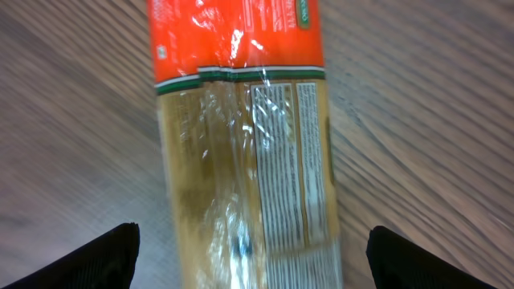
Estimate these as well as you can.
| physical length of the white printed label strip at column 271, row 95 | 7.3 centimeters |
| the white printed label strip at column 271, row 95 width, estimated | 1.7 centimeters |
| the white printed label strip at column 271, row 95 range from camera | 11.2 centimeters |
